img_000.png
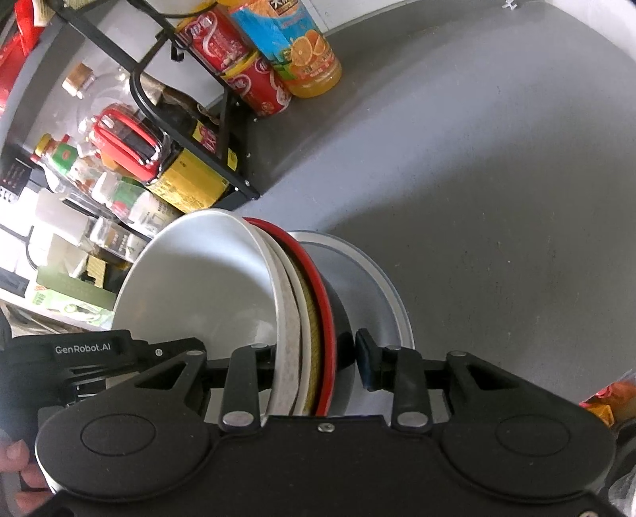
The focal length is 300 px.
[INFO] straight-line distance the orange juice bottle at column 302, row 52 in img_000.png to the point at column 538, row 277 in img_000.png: 0.340 m
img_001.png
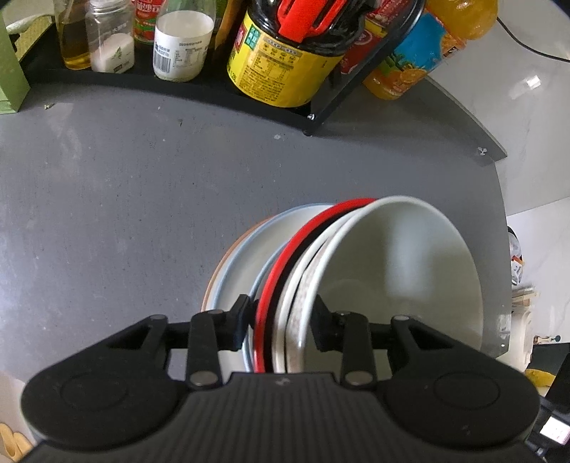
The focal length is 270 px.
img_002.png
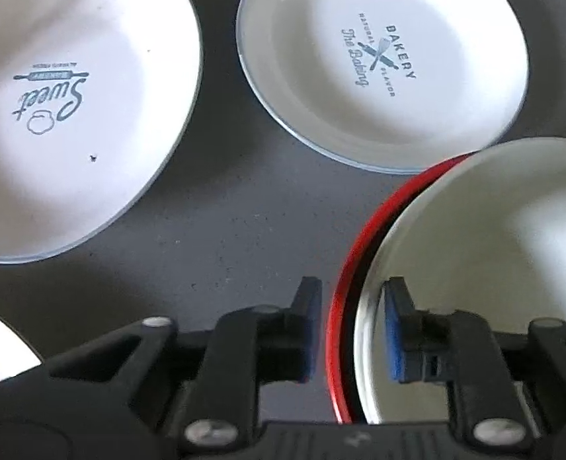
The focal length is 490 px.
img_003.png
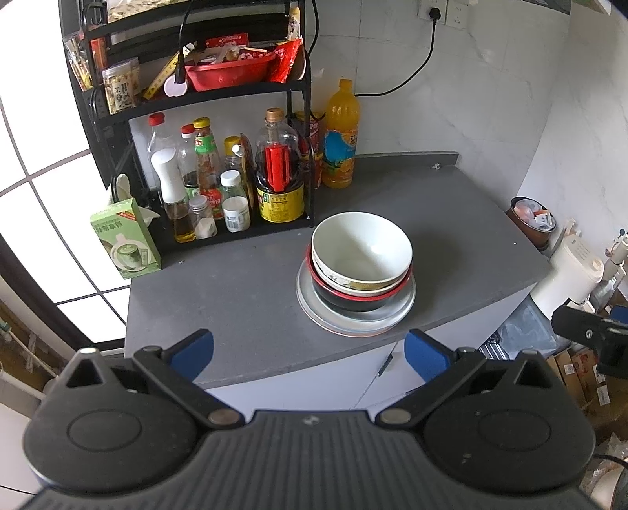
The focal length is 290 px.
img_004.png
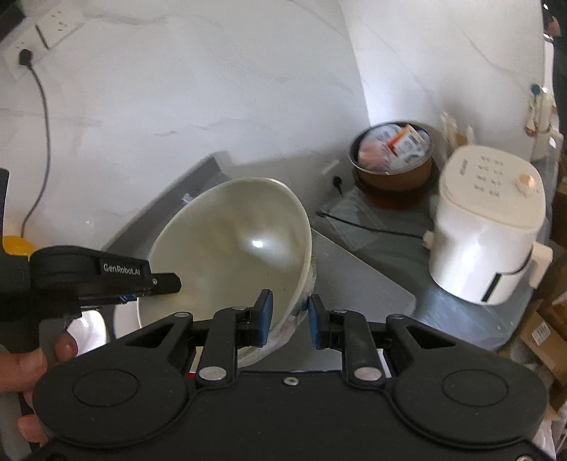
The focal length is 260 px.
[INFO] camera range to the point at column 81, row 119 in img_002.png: 0.269 m
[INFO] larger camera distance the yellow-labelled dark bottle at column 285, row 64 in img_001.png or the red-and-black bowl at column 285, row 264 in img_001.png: the yellow-labelled dark bottle
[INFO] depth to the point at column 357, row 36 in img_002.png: 0.286 m
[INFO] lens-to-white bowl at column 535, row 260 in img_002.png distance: 0.186 m
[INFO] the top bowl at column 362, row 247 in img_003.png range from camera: 0.505 m
